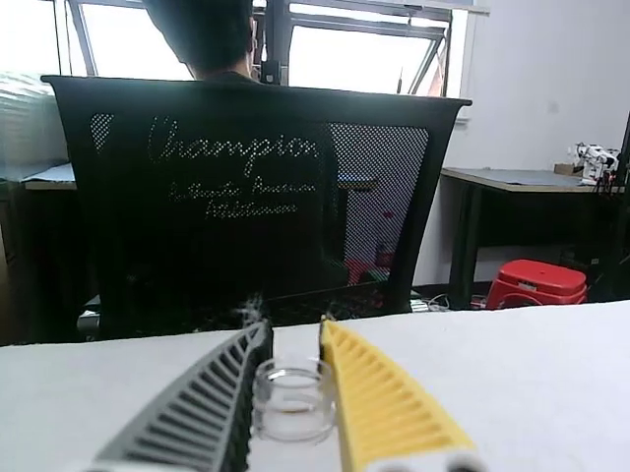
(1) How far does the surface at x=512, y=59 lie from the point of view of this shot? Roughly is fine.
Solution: approximately 2.24 m
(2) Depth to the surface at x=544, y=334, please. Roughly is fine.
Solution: approximately 0.41 m
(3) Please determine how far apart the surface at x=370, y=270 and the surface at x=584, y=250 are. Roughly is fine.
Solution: approximately 2.12 m
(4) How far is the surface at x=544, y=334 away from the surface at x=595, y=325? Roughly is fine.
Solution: approximately 0.06 m
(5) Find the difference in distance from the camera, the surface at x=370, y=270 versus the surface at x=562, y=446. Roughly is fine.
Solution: approximately 0.33 m
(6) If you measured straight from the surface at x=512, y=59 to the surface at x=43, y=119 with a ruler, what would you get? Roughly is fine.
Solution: approximately 2.13 m
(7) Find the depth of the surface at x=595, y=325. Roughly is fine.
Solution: approximately 0.43 m
